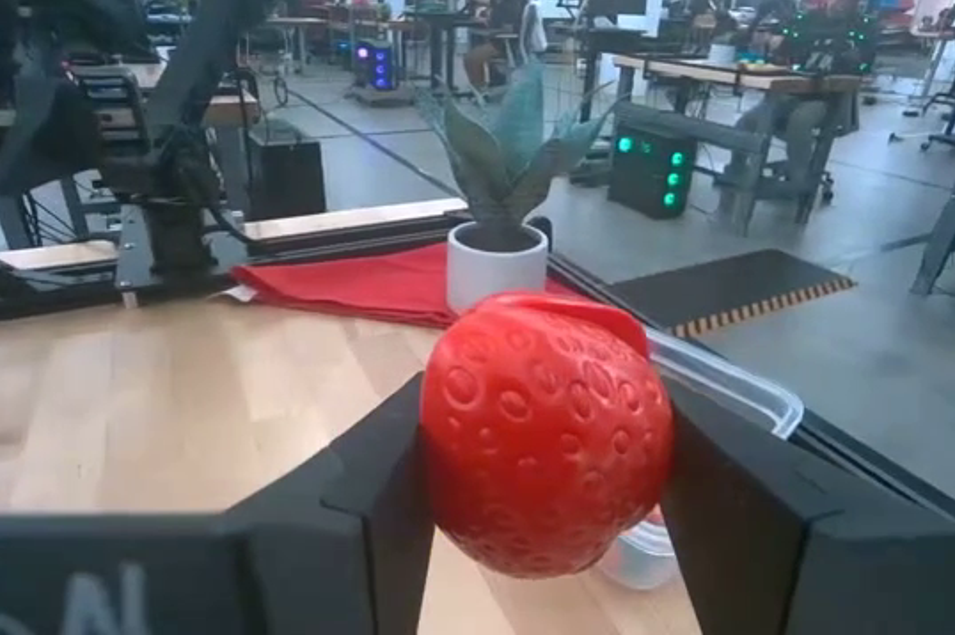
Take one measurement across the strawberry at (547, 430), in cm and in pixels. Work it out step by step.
Real size ~ 4.5 cm
Edge pixels: (547, 293), (547, 577)
Apparent size = 577 - 293 = 284 px
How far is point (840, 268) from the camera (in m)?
2.845
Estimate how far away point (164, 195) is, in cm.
54.9
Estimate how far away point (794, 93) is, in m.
2.859
